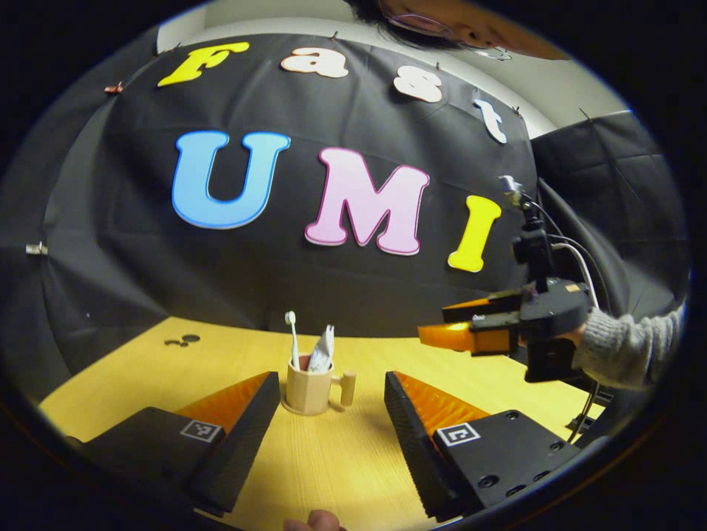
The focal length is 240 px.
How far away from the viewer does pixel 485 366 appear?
600 millimetres

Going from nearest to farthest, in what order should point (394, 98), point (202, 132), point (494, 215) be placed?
1. point (202, 132)
2. point (394, 98)
3. point (494, 215)

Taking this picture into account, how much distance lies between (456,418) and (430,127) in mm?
868

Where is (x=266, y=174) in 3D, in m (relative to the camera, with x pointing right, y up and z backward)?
(-0.226, 0.279, -0.557)

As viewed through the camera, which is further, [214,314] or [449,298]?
[449,298]

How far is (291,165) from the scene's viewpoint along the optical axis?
577 mm

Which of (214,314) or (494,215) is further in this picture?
(494,215)

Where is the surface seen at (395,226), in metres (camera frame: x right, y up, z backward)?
(0.129, 0.133, -0.698)

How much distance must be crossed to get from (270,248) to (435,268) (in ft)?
1.747

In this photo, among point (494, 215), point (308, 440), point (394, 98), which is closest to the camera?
point (308, 440)

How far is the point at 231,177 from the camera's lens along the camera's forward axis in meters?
0.533

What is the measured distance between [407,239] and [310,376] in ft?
1.768

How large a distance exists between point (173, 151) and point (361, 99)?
0.603 metres

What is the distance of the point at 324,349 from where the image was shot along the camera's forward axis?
357 millimetres

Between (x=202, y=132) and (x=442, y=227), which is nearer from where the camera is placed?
(x=202, y=132)

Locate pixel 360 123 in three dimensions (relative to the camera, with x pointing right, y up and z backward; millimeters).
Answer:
(30, 491, -600)

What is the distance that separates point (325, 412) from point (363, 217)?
56.3 cm

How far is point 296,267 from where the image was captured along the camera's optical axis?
0.661 meters

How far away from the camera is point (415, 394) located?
0.111 m

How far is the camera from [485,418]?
0.223 ft

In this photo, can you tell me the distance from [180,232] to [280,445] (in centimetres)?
64.0

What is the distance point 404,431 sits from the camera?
0.283ft

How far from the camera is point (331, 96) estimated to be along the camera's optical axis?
55.5cm
